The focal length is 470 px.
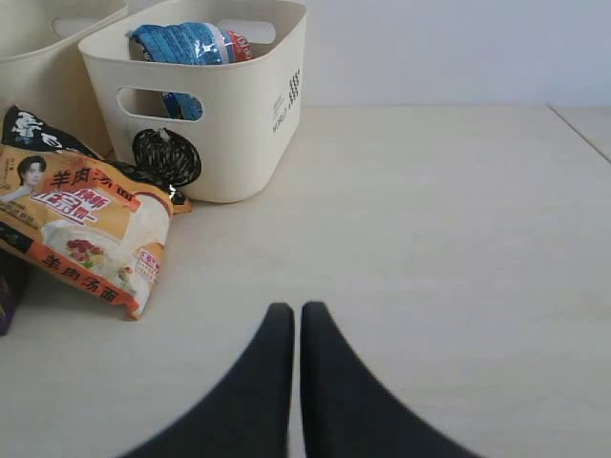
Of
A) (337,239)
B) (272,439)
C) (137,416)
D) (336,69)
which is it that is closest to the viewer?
(272,439)

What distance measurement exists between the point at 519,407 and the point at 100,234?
30.2 centimetres

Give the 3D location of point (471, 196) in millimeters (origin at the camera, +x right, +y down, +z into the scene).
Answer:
(170, -14, 481)

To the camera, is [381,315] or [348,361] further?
[381,315]

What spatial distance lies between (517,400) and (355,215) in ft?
0.694

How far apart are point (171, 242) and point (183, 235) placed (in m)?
0.014

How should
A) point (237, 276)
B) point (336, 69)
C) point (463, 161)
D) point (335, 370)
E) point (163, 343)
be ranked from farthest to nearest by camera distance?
point (336, 69) > point (463, 161) > point (237, 276) > point (163, 343) > point (335, 370)

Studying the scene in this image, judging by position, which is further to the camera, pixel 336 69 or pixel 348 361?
pixel 336 69

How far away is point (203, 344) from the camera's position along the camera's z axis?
0.330 metres

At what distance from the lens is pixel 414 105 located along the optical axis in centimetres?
66.6

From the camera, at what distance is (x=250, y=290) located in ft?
1.218

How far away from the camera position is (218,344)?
33.0 cm

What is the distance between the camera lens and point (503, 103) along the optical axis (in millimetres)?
664

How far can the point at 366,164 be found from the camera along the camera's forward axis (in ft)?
1.750

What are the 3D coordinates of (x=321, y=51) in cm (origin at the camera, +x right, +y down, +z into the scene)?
(2.3, -20.9, 62.1)

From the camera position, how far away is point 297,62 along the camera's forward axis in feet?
1.673

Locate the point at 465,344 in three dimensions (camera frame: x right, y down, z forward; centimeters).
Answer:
(11.2, 9.4, 33.0)

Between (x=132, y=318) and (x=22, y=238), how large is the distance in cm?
9.2

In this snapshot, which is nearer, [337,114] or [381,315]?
[381,315]

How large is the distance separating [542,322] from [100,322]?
1.056 ft

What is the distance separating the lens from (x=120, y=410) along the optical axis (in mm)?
290

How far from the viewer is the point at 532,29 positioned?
60.2 cm

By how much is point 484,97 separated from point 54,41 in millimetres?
576
